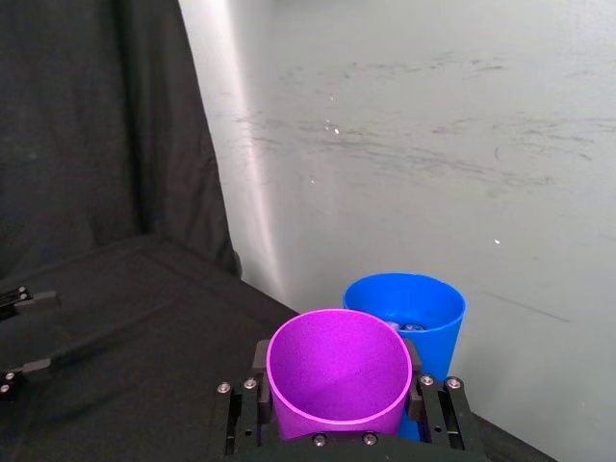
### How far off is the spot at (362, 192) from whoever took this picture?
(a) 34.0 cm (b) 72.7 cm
(b) 72.7 cm

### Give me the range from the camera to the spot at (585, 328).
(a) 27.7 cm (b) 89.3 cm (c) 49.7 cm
(c) 49.7 cm

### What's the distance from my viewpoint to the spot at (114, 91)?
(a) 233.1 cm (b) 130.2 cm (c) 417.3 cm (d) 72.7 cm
(d) 72.7 cm

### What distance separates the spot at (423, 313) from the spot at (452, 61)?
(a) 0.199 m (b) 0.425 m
(b) 0.425 m

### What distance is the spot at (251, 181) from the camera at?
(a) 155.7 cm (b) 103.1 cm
(b) 103.1 cm

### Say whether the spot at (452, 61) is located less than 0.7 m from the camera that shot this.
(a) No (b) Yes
(b) Yes

